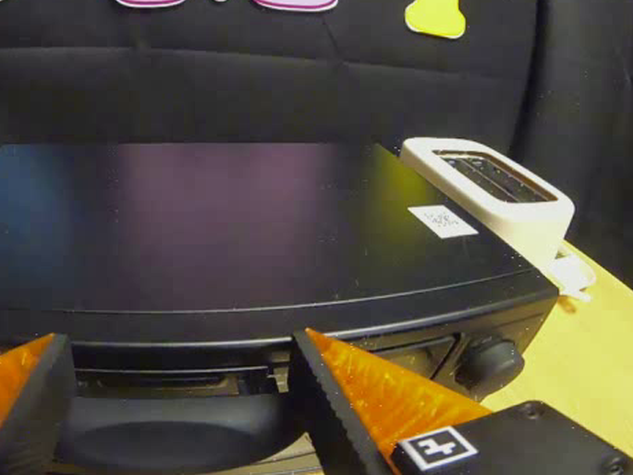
The toaster oven at pixel 190,256 nearer to the lens than the spot at pixel 109,181? Answer: yes
The spot at pixel 272,446 nearer to the lens than the spot at pixel 61,14? Answer: yes
The spot at pixel 81,139 nearer to the lens than the spot at pixel 3,194? Answer: no
The spot at pixel 164,267 nearer to the lens than the spot at pixel 107,77? Answer: yes
